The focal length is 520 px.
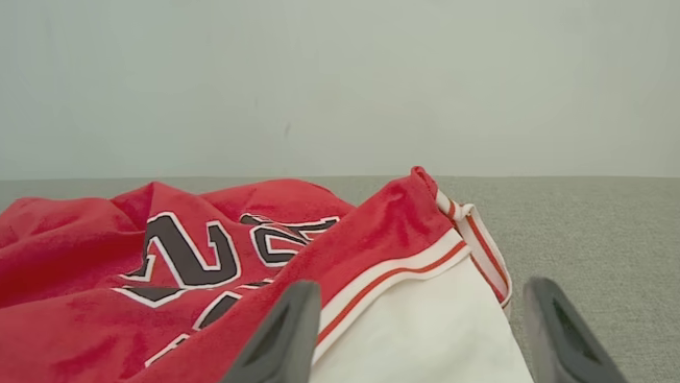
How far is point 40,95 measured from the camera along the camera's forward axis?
74.3 centimetres

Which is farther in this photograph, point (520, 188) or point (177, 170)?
point (177, 170)

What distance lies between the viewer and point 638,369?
8.84 inches

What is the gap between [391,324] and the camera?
0.762ft

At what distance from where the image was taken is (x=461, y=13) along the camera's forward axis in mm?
615

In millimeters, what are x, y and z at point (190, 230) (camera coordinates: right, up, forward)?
(-87, -24, 323)

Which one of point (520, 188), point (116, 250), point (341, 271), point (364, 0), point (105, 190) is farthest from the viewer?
point (364, 0)

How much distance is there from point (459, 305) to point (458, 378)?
0.120 ft

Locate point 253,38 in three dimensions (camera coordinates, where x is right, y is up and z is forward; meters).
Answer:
(-0.097, 0.177, 0.669)

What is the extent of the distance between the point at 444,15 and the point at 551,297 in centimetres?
57.5

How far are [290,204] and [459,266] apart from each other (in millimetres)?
121

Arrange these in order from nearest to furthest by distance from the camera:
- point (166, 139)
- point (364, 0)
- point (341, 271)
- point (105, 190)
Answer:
1. point (341, 271)
2. point (105, 190)
3. point (364, 0)
4. point (166, 139)

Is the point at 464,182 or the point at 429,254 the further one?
the point at 464,182

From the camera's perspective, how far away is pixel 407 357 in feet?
0.729

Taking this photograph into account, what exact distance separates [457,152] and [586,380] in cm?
61.2

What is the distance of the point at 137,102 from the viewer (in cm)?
72.4

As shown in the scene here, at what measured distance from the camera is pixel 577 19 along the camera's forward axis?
590mm

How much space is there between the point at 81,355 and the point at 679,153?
679mm

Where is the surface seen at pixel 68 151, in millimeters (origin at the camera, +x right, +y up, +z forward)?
(-355, 47, 766)

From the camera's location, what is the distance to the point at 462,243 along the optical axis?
26.7cm

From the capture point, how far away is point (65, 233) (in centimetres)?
33.2

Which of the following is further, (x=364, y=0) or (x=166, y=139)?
(x=166, y=139)

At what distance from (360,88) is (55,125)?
40.2 cm
